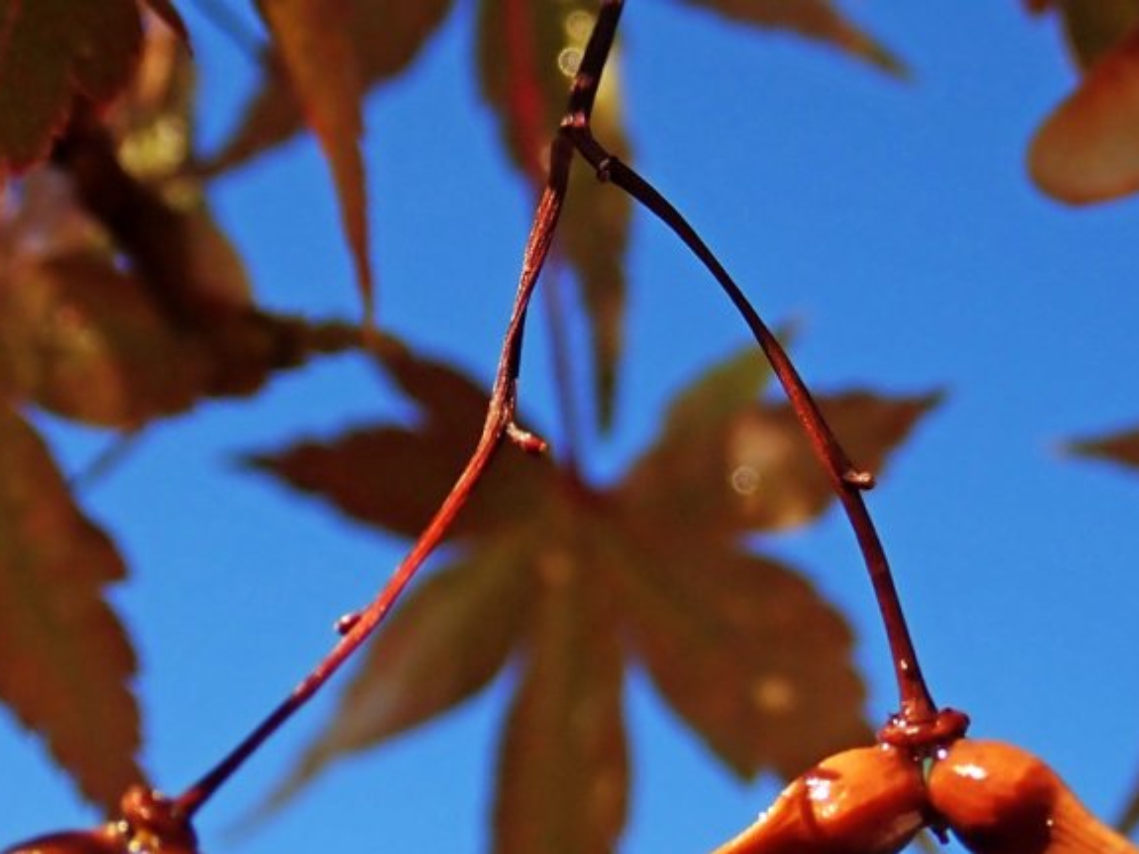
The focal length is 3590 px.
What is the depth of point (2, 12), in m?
0.167
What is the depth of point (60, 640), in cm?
19.5
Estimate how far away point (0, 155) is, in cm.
16.5
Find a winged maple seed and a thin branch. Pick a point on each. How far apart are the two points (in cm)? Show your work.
Winged maple seed: at (840, 829), depth: about 14.4 cm
Thin branch: at (827, 448), depth: about 15.0 cm
Offset in the image plane: about 1.6 cm
Depth offset = 15.0 - 14.4 = 0.6 cm
Straight-line distance = sqrt(offset in the image plane^2 + depth offset^2) = sqrt(1.6^2 + 0.6^2) = 1.7 cm
